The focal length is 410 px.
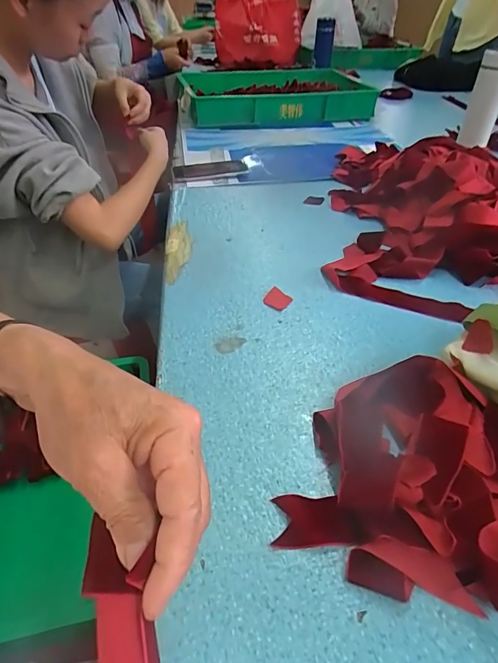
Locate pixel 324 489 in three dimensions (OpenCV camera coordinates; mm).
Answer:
(62, 130, 337)

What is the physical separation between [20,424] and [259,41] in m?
1.901

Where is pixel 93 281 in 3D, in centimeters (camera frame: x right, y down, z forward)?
(-30.3, -9.8, 80.1)

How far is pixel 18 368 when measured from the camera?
0.682 feet

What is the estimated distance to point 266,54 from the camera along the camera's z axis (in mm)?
1882

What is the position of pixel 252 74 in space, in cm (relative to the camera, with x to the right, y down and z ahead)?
(1.2, -82.8, 132.0)

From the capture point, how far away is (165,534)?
17.6 centimetres

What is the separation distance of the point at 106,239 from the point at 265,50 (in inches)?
66.25

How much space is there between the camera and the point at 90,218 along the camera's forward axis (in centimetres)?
65.1

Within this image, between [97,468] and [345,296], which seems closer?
[97,468]

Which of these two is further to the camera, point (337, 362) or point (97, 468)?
point (337, 362)

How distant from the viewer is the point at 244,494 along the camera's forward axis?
0.333 m

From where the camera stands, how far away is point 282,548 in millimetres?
301

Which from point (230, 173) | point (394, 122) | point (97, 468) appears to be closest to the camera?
point (97, 468)

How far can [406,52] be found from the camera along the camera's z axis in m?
1.775

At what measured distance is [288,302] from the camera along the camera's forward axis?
535 mm

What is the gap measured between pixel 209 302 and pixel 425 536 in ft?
1.136

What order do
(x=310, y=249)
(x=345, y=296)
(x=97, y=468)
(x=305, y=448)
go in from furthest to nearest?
1. (x=310, y=249)
2. (x=345, y=296)
3. (x=305, y=448)
4. (x=97, y=468)

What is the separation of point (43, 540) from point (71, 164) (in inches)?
21.87

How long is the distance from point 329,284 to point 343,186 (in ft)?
1.128

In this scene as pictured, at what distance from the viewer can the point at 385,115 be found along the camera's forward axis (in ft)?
4.911

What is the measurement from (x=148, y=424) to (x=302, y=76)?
139.7 centimetres
